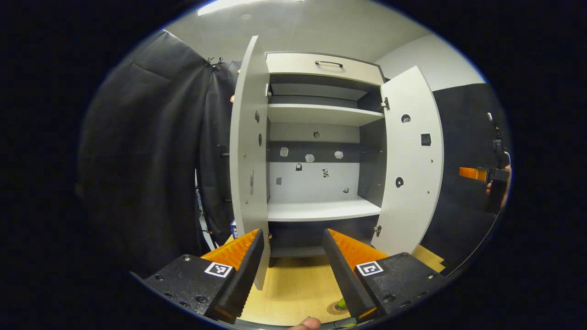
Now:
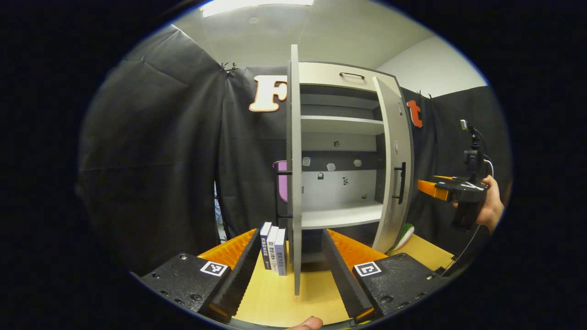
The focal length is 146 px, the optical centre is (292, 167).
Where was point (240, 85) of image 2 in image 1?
[224, 78]
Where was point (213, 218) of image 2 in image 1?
[193, 207]
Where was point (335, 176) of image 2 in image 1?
[315, 167]
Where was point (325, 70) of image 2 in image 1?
[304, 59]
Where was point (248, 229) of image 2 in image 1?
[230, 221]
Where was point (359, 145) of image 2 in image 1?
[341, 136]
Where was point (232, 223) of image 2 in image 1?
[212, 213]
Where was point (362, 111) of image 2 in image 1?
[345, 102]
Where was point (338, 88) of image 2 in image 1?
[315, 77]
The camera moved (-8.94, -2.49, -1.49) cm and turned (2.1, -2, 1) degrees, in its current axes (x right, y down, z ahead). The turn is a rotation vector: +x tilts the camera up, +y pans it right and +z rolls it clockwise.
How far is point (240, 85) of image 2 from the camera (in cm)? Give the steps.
Match in image 1: (224, 78)
Lens distortion: too large to triangulate
Depth by eye ≈ 74.9 cm
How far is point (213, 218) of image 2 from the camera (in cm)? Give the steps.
Match in image 1: (193, 207)
Lens distortion: too large to triangulate
Depth by eye ≈ 66.8 cm
